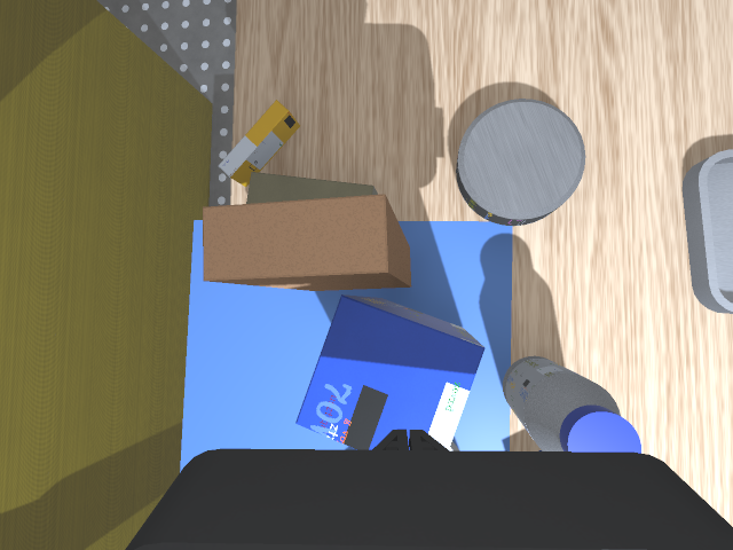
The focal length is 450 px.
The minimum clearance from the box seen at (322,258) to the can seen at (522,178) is 2.1in.
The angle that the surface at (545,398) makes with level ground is 70 degrees.
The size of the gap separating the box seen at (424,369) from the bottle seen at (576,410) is 1.6in.
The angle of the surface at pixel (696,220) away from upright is 1 degree.
